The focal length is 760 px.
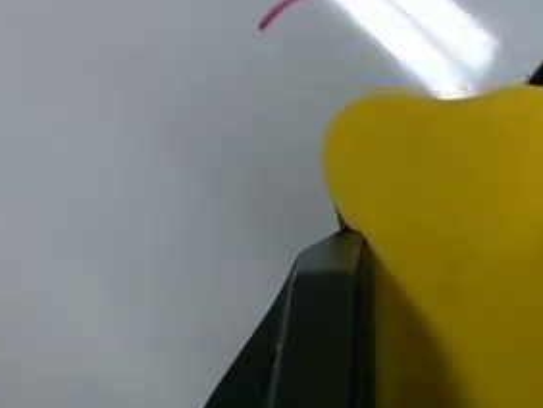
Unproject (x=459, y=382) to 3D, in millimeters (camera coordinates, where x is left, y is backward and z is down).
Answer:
(-22, -89, 21)

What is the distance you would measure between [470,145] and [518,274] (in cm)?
1.8

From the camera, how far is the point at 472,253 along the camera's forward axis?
92 mm

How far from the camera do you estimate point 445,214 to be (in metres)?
0.094

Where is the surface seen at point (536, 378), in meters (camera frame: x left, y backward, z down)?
(-0.031, -0.087, 0.021)

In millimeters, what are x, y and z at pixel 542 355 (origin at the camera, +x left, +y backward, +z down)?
(-32, -87, 18)

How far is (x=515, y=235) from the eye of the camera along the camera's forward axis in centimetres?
9.2

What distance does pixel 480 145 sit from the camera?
9.6 centimetres

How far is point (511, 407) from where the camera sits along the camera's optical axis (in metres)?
0.087

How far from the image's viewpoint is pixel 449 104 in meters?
0.099

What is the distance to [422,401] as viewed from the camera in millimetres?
89

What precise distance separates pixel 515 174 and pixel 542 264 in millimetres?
12

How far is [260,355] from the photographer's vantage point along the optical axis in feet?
0.246

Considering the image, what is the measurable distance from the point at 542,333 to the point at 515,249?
0.035 feet

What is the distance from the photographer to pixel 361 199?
3.82 inches
